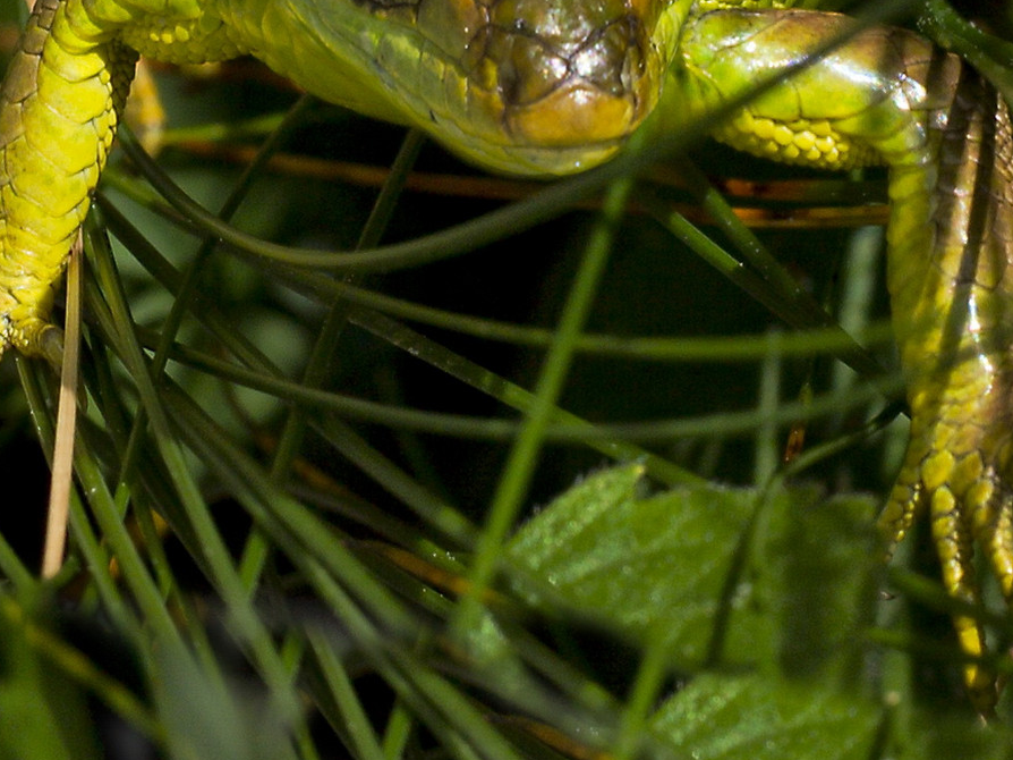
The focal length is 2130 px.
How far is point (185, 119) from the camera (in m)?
0.149
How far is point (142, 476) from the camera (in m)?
0.114
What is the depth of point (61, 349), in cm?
11.8
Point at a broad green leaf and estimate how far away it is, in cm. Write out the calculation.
Pixel: (713, 570)
Opposite edges: (514, 537), (870, 599)
Span in the image = √((870 - 514)² + (599 - 537)²) = 361 px
True span ≈ 1.7 cm
Depth = focal length × true span / span in the image = 2130 × 1.7 / 361 = 10.0 cm
